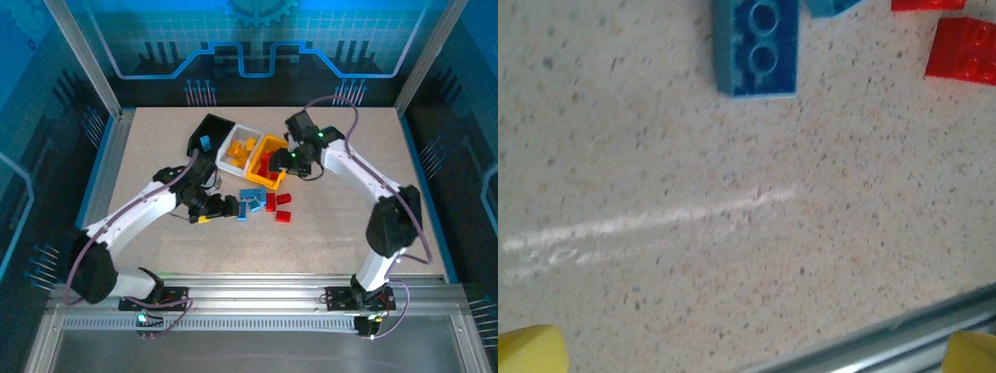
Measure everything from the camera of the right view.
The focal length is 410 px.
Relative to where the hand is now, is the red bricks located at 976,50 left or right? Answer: Pretty sure it's right.
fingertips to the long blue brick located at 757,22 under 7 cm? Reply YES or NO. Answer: NO
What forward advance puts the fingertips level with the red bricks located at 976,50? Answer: 6.5 in ahead.
